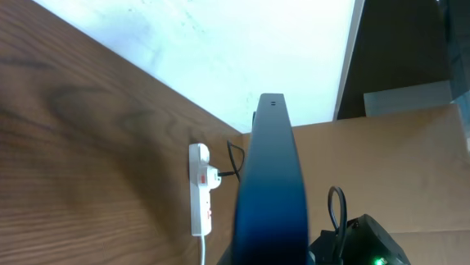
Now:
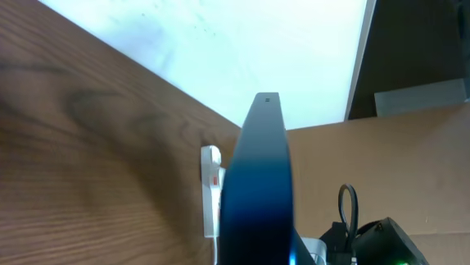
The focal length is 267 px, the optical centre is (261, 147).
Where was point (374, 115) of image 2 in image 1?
[363, 115]
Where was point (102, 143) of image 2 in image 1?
[87, 139]
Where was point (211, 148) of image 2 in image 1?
[200, 145]
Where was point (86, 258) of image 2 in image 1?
[69, 256]
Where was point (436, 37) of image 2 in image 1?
[423, 40]
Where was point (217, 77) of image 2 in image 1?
[206, 75]
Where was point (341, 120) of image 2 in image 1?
[330, 119]
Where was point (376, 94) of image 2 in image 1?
[365, 95]
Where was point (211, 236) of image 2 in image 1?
[199, 235]
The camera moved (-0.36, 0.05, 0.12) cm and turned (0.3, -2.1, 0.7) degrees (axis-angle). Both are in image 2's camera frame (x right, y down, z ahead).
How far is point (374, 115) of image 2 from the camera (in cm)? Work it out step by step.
Match in image 1: (363, 115)
Lens distortion: small
With the camera's turn undone = (363, 115) rotated by (-0.3, 2.1, -0.7) degrees = (374, 115)
Parallax in x = 374 - 374 = 0 px, too small to triangulate
Depth by eye: about 96.6 cm
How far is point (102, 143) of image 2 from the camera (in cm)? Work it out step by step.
Match in image 1: (87, 139)
Lens distortion: small
With the camera's turn undone = (87, 139) rotated by (-0.3, 2.1, -0.7) degrees = (101, 143)
Parallax in x = 101 - 102 = -1 px, too small to triangulate
Depth by eye: about 34.4 cm
